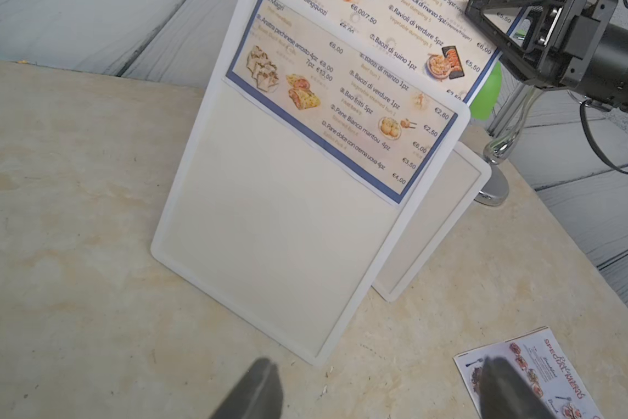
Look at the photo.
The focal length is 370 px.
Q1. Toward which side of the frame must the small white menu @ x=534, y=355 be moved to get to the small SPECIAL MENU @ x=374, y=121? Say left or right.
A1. Left.

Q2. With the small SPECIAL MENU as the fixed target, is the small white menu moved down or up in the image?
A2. Up.

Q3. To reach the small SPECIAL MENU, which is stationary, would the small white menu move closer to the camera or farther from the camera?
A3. Closer.

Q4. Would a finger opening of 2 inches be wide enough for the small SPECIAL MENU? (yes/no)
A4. No.

